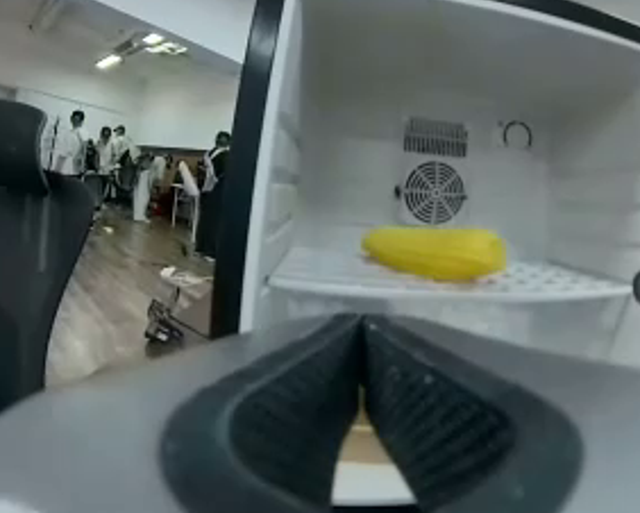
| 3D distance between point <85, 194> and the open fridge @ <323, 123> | 520 mm. |
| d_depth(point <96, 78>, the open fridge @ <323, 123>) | 3588 mm. |
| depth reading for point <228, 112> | 3961 mm. |
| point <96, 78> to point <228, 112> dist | 2183 mm. |
